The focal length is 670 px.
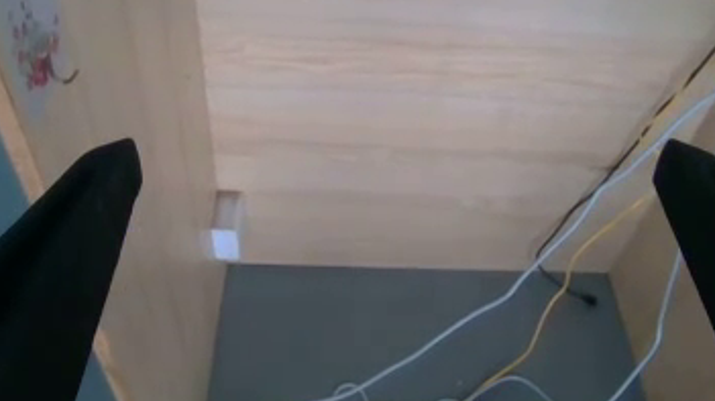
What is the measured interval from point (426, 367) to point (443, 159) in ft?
1.175

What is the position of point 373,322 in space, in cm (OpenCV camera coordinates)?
(3.1, 21.5, 120.8)

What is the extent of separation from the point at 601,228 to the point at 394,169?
1.304 ft

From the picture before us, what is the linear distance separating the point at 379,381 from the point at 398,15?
602 millimetres

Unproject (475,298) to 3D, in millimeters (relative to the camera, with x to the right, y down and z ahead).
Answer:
(217, 178, 1248)

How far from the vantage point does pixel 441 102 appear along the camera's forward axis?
979mm

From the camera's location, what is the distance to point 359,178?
43.05 inches

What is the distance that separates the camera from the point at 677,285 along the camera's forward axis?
3.574ft

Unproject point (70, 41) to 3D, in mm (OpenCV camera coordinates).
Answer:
(-178, -99, 426)

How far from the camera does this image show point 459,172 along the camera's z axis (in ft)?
3.563

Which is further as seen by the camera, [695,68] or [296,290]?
[296,290]

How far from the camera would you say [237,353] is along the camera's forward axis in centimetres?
115.0

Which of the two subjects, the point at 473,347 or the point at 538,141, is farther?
the point at 473,347

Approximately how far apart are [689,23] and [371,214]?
1.813 feet

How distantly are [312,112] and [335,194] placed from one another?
181 mm

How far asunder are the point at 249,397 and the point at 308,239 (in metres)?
0.282

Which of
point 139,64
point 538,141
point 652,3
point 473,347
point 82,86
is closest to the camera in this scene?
point 82,86

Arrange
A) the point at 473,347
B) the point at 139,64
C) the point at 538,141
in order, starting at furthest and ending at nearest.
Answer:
the point at 473,347
the point at 538,141
the point at 139,64

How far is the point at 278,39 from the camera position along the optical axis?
2.921 ft

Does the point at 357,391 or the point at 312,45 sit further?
the point at 357,391

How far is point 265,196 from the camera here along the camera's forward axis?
3.671ft

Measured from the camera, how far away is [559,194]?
3.724 ft

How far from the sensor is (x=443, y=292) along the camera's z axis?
125.0cm
